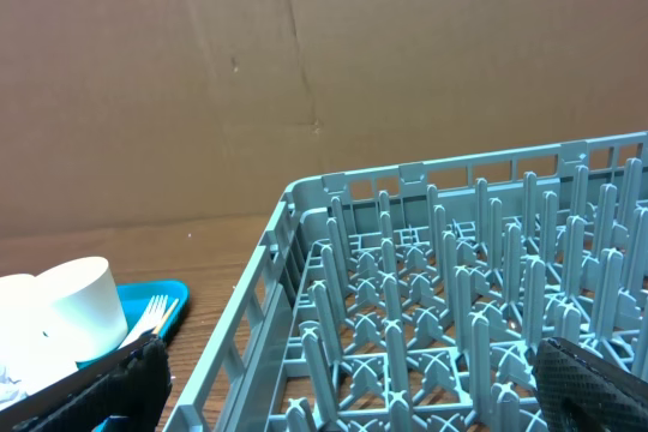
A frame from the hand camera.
- Does the rack pegs at (480, 348) appear on the left or right relative to the tool tip?
- right
- Does the cup at (79, 305) appear on the left or right relative to the tool tip?
- left
- How far to go forward till I'm level with the rack pegs at (480, 348)? Give it in inches.
- approx. 4.5 inches
- Along the gripper's pointing direction, would the cup at (79, 305) lie beyond a 4 inches advance?
- yes
